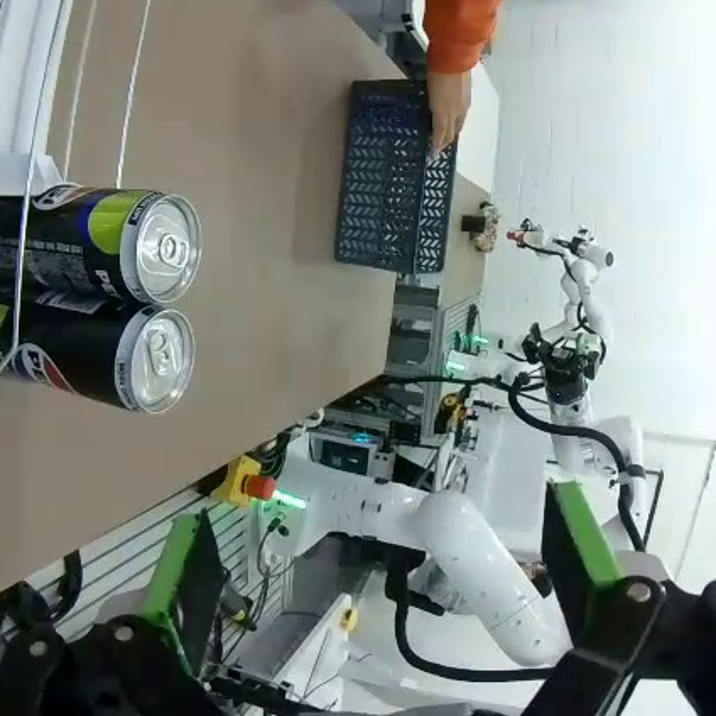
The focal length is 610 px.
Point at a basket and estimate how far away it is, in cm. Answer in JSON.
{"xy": [395, 193], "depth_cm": 85.8}
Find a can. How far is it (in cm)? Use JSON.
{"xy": [122, 244], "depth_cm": 27.1}
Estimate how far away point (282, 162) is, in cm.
71.0
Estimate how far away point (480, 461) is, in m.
3.085
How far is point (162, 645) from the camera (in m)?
0.088
